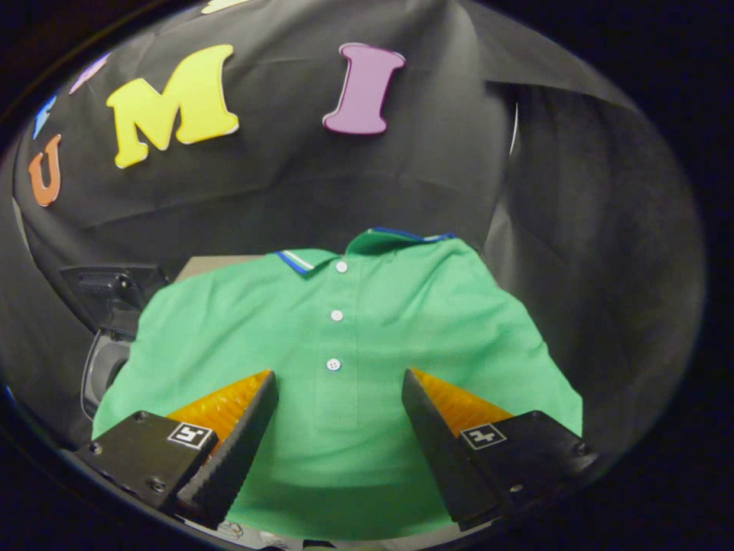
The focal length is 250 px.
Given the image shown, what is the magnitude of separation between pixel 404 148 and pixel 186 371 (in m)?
0.60

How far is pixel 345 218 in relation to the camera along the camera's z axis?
611mm

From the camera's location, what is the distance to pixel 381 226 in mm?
637

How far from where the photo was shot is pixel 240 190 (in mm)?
492

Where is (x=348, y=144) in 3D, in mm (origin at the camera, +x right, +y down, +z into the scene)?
(-35, -334, 473)

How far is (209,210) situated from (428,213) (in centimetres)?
55.2

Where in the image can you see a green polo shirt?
(338,337)

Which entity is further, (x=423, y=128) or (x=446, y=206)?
(x=446, y=206)

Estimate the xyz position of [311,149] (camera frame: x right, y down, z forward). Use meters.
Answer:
(-0.115, -0.319, 0.466)

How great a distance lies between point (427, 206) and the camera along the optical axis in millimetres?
578

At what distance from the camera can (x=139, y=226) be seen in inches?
17.80

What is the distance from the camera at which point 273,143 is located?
43.1 cm

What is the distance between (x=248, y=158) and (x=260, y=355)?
1.651ft

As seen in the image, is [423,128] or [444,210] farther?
[444,210]

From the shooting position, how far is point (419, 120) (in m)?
0.44

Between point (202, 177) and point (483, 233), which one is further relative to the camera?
point (483, 233)

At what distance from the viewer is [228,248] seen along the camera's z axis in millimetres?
596

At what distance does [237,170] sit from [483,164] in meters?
0.57
